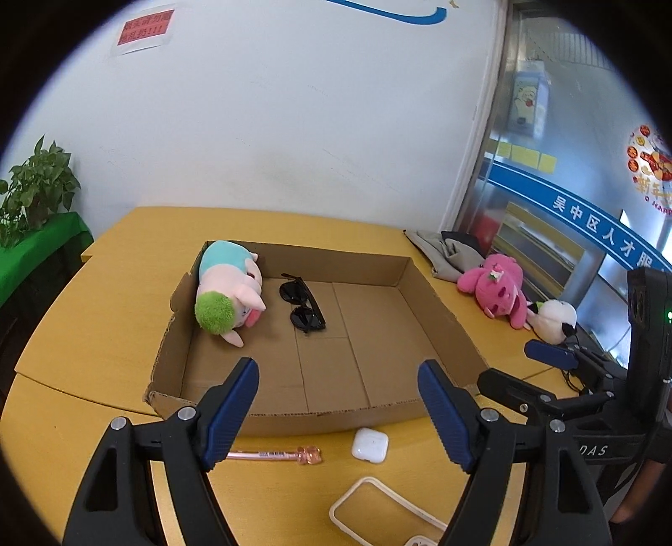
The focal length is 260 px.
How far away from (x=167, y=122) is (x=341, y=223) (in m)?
0.763

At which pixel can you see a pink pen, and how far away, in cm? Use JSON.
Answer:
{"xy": [277, 455], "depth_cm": 24.2}

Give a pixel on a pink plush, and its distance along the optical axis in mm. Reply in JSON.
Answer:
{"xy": [500, 290], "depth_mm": 573}

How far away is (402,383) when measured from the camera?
0.377 m

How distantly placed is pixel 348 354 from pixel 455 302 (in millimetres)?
386

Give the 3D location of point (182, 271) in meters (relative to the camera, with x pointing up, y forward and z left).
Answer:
(0.042, 0.489, 0.337)

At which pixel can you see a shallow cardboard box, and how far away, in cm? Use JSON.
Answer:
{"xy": [445, 311], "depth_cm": 44.1}

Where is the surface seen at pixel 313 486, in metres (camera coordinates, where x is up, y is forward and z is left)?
(-0.218, 0.227, 0.026)

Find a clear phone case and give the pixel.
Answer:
[378,508]

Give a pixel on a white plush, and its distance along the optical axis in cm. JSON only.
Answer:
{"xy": [555, 319], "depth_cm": 51.6}

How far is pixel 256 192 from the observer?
85.0cm

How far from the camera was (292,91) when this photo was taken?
663 mm

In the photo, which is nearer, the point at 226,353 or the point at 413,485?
the point at 413,485

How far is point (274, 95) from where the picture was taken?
25.96 inches

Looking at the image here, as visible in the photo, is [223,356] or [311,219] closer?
[223,356]

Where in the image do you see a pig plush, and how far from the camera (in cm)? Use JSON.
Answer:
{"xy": [227, 294], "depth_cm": 32.3}

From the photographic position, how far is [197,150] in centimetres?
70.3

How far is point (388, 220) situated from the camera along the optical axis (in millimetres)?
1031

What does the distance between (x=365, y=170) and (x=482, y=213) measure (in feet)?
1.909

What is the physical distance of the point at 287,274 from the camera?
529 millimetres

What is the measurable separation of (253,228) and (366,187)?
1.509 ft

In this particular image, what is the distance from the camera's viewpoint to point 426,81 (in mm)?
698
